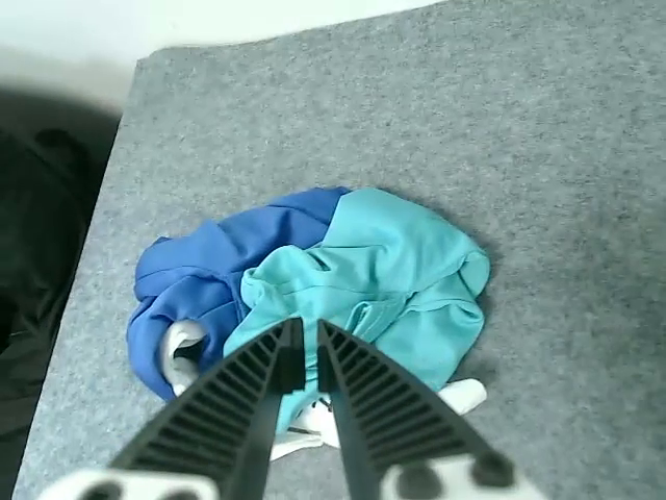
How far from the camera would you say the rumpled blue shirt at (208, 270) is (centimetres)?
About 32.8 cm.
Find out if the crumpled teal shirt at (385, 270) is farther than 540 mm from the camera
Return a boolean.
False
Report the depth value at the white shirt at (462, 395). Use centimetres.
About 28.6 cm.
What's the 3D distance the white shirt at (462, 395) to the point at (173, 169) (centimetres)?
About 36.3 cm.
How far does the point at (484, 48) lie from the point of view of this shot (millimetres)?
About 411 mm.
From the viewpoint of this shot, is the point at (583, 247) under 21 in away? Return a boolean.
True
